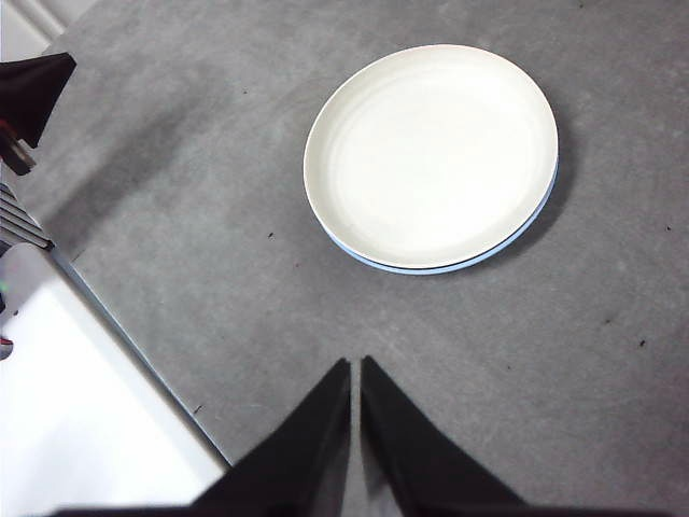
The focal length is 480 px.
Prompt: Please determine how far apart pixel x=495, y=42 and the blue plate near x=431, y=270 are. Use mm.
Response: About 247 mm.

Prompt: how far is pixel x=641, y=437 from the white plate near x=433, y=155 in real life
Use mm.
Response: About 254 mm.

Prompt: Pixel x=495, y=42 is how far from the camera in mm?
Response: About 462 mm.

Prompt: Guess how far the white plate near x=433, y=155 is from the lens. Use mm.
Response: About 416 mm.

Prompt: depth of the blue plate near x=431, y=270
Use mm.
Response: About 366 mm.

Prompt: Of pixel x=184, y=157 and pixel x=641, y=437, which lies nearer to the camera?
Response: Pixel x=641, y=437.

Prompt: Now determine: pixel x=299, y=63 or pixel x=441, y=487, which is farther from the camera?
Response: Pixel x=299, y=63.

